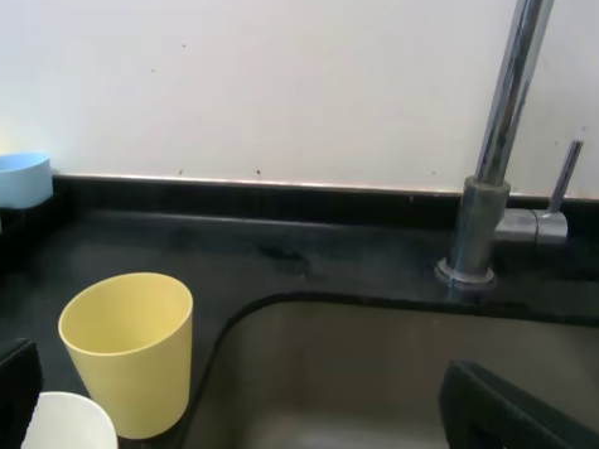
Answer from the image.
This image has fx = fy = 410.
The remaining forward travel before the fingers are even with the yellow cup @ (x=125, y=320) is 0.145 metres.
Lining my fingers up with the tap @ (x=464, y=271) takes a sideways move of 0.210 metres to the right.
Measured against the claw, the yellow cup @ (x=125, y=320) lies left.
Only counting the approach direction, the tap @ (x=464, y=271) is forward of the fingertip plane by 0.260 metres.
